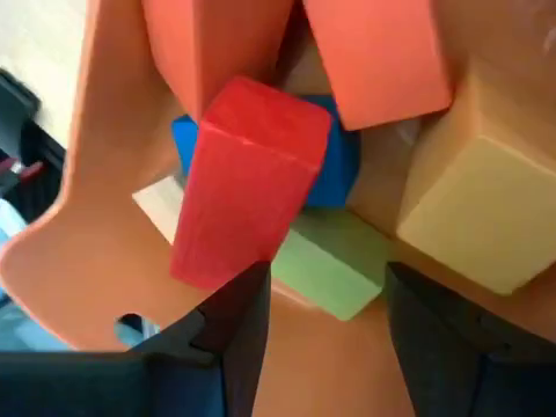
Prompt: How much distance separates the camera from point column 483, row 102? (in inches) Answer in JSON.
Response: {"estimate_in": 3.1}

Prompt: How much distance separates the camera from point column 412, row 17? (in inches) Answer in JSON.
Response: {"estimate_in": 3.3}

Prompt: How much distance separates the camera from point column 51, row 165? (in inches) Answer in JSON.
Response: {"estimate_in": 9.3}

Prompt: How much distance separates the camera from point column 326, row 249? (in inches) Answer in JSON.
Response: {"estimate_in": 5.2}

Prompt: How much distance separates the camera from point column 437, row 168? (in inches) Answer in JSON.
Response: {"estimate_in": 3.1}

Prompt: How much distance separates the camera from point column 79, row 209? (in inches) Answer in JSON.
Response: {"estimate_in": 6.2}

